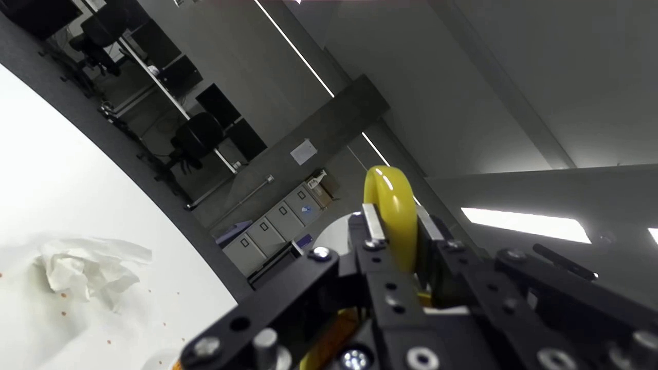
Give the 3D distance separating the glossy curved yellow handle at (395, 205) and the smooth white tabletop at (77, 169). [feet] ~1.9 ft
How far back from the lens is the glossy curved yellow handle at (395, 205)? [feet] ~0.5 ft
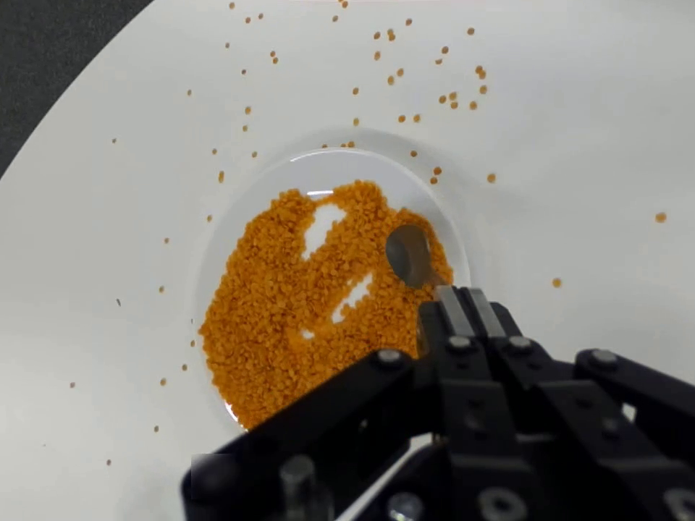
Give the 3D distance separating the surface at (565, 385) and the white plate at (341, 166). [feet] ~0.8 ft
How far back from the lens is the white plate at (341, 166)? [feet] ~1.1 ft
